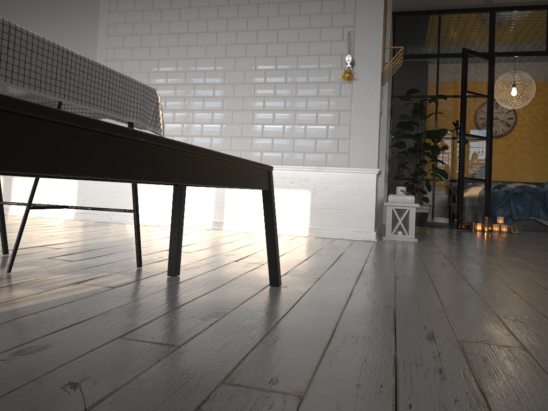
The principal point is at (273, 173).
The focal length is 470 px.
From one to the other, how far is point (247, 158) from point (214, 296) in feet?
8.68

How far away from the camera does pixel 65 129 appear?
666 mm

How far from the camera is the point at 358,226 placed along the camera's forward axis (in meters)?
3.94

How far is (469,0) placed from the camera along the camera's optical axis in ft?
20.3

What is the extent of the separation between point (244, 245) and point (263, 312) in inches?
68.2

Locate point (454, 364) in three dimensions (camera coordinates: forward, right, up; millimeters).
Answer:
(1043, 398, -421)

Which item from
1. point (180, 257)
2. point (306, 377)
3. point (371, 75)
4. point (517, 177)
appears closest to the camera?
point (306, 377)

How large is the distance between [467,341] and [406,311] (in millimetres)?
311

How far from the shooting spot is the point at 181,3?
14.5ft

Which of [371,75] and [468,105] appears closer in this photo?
[371,75]

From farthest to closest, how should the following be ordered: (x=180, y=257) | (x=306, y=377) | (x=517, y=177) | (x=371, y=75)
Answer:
(x=517, y=177) → (x=371, y=75) → (x=180, y=257) → (x=306, y=377)

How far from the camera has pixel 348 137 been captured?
3.97m

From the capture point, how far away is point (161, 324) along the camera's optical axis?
124cm

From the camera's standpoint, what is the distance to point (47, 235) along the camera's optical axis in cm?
313

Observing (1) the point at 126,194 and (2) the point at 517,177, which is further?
(2) the point at 517,177

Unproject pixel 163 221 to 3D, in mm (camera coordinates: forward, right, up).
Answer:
(4360, -1018, -448)

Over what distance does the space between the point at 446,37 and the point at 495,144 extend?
10.3ft

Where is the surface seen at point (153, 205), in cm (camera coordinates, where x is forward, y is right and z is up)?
(441, -112, -30)

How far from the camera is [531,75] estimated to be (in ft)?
28.4

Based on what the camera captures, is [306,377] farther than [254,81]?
No

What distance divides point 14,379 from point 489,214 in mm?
6328

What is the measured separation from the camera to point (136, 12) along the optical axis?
4.53 m

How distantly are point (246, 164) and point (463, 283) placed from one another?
121 centimetres
